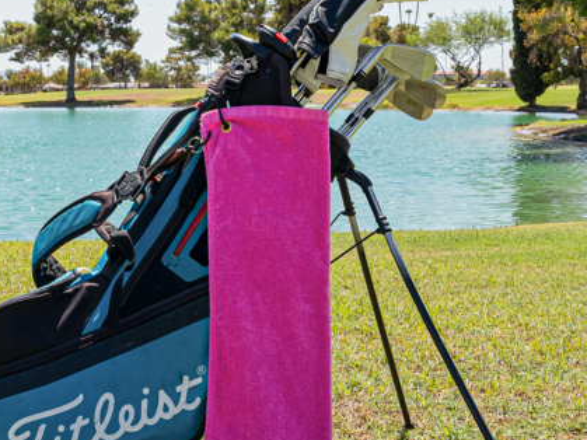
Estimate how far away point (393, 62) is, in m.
2.47
